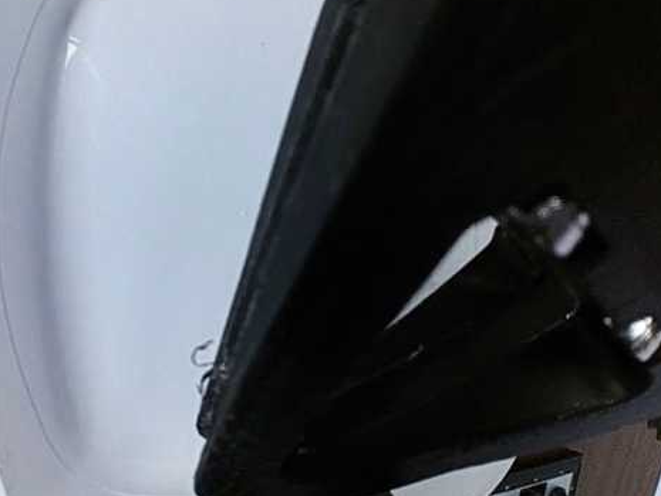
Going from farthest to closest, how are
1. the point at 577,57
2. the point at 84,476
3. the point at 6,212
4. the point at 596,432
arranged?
the point at 84,476 > the point at 6,212 > the point at 596,432 > the point at 577,57

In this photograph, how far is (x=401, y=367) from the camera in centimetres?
7.2

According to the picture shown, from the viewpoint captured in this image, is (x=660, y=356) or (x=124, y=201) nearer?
(x=660, y=356)

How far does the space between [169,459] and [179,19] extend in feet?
0.845

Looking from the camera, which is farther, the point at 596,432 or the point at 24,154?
the point at 24,154

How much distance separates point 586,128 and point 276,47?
0.277 meters

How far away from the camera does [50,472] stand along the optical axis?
0.195 metres

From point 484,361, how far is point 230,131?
231 mm

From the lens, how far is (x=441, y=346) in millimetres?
71

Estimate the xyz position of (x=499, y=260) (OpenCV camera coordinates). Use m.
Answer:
(0.029, 0.002, 0.079)

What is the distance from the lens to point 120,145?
0.242 m

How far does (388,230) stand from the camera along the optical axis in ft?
0.117

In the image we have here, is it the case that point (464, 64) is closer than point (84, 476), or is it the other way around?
point (464, 64)

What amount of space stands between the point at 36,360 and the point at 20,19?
175mm

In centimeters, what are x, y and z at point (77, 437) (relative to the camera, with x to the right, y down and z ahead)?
(-13.7, 10.5, 22.6)

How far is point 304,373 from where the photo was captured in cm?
4.7

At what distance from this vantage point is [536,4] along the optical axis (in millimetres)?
24

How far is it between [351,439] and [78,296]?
0.218 m

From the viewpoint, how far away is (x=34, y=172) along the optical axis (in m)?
0.218

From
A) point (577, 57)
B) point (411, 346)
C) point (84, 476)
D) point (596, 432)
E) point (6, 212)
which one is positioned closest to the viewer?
point (577, 57)

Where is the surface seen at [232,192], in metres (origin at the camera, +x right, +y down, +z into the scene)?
(-0.055, -0.031, 0.266)

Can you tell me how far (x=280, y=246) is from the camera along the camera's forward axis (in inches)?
1.62

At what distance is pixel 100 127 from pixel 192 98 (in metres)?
0.055
